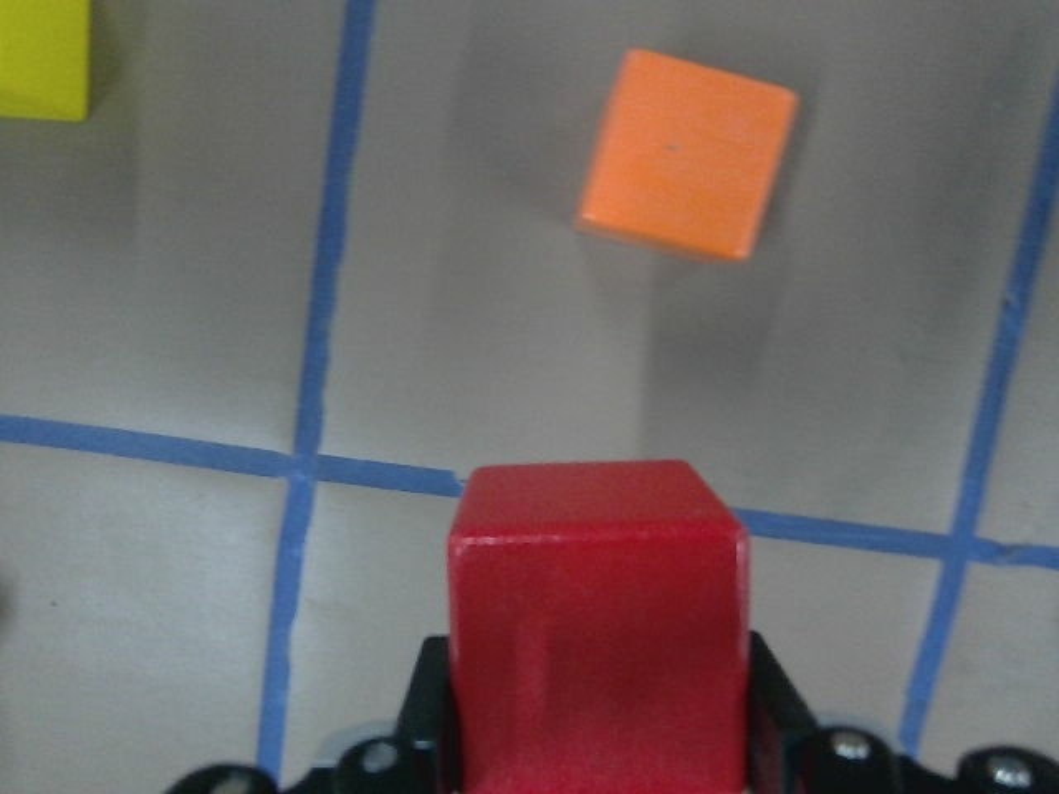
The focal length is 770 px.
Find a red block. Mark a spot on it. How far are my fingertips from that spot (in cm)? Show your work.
Where the fingertips would meet: pixel (589, 674), depth ≈ 16.0 cm
Red block: pixel (601, 640), depth ≈ 12.7 cm
Ahead = object depth - fingertip depth = 12.7 - 16.0 = -3.3 cm
Right of the fingertips ≈ 0.0 cm
Down from the fingertips ≈ -1.7 cm
Straight-line distance = √(ahead² + right² + down²) = √((-3.3)² + 0.0² + (-1.7)²) = 3.7 cm
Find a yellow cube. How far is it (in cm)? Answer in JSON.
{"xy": [42, 32], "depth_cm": 22.6}
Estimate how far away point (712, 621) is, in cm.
12.7
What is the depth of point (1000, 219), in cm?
26.8
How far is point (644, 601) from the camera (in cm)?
12.7
